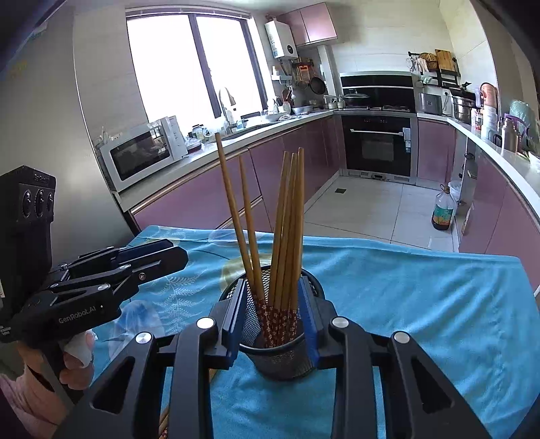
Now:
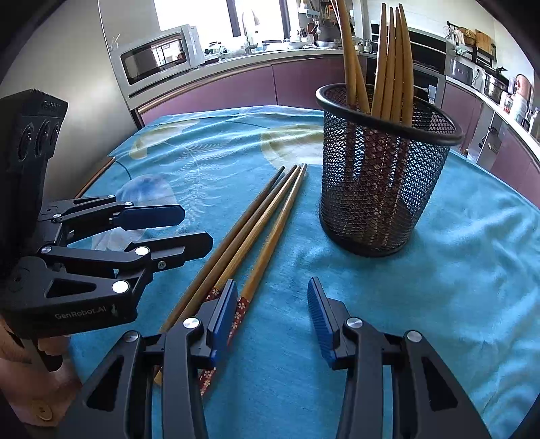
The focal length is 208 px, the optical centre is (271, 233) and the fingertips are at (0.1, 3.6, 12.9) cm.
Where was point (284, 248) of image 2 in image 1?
[227, 373]
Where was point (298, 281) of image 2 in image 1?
[234, 395]
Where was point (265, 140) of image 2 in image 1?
[224, 276]
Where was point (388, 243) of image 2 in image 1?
[295, 373]
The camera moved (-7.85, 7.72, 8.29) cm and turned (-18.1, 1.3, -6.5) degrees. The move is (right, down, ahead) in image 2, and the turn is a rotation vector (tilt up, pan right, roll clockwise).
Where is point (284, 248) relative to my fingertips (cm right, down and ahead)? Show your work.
Match in image 1: (227, 373)
Lens distortion: too large to triangulate
Estimated depth ≈ 15.1 cm
Right of the camera = (x − centre x) × depth ÷ focal length = (284 − 271) × 15.1 ÷ 208 = 0.9 cm
Down from the camera = (y − centre y) × depth ÷ focal length = (248 − 233) × 15.1 ÷ 208 = 1.1 cm
Offset = (right, down, depth) − fingertips = (0.9, 1.1, 15.1) − (0.1, 3.6, 12.9) = (0.8, -2.5, 2.2) cm
Between the fingers? no
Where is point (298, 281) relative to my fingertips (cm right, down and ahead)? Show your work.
Match in image 1: (234, 395)
Lens distortion: too large to triangulate
Estimated depth ≈ 13.4 cm
Right of the camera = (x − centre x) × depth ÷ focal length = (298 − 271) × 13.4 ÷ 208 = 1.7 cm
Down from the camera = (y − centre y) × depth ÷ focal length = (281 − 233) × 13.4 ÷ 208 = 3.1 cm
Offset = (right, down, depth) − fingertips = (1.7, 3.1, 13.4) − (0.1, 3.6, 12.9) = (1.6, -0.5, 0.5) cm
Between the fingers? maybe
